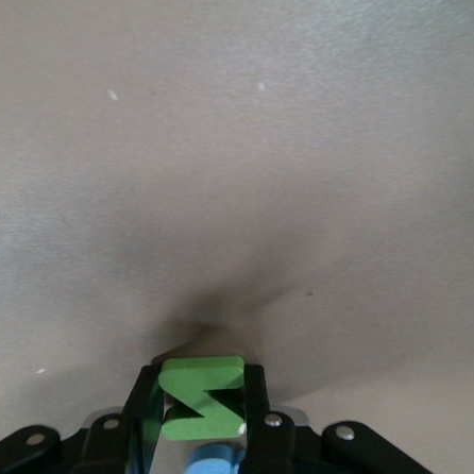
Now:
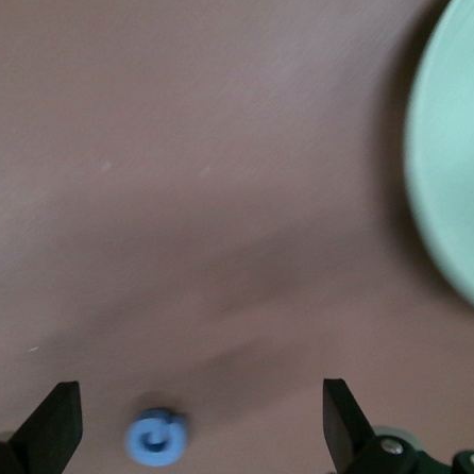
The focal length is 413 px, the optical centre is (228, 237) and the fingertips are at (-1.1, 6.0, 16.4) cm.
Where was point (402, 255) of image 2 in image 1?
out of view
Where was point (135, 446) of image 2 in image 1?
out of view
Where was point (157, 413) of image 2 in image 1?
[217, 449]
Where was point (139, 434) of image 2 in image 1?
out of view
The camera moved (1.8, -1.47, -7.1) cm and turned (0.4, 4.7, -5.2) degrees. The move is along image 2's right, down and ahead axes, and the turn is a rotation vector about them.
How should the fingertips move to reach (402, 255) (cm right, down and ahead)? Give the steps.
In image 1: out of view, so can't triangulate
Estimated depth: about 21.4 cm
Right of the camera = (x - centre x) * depth / focal length = (402 - 228) * 21.4 / 413 = 9.0 cm
Down from the camera = (y - centre y) * depth / focal length = (255 - 237) * 21.4 / 413 = 0.9 cm
Offset = (right, down, depth) - fingertips = (9.0, 0.9, 21.4) - (-1.1, 6.0, 16.4) = (10.1, -5.1, 5.0) cm
Between the fingers? no
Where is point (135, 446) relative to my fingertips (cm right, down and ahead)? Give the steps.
In image 1: out of view, so can't triangulate
Estimated depth: about 23.1 cm
Right of the camera = (x - centre x) * depth / focal length = (135 - 228) * 23.1 / 413 = -5.2 cm
Down from the camera = (y - centre y) * depth / focal length = (446 - 237) * 23.1 / 413 = 11.7 cm
Offset = (right, down, depth) - fingertips = (-5.2, 11.7, 23.1) - (-1.1, 6.0, 16.4) = (-4.1, 5.7, 6.7) cm
Between the fingers? no
